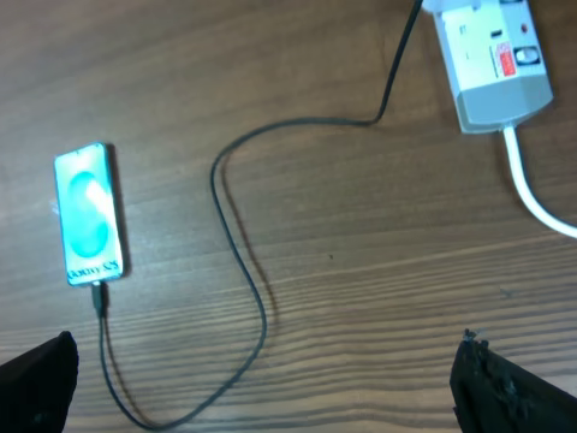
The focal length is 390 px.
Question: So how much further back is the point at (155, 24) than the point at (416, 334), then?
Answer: 3 inches behind.

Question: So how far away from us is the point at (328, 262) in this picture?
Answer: I'd estimate 14 inches.

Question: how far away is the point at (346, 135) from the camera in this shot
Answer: Estimated at 14 inches.

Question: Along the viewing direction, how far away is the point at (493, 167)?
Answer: About 13 inches.

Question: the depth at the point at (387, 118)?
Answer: About 14 inches from the camera.

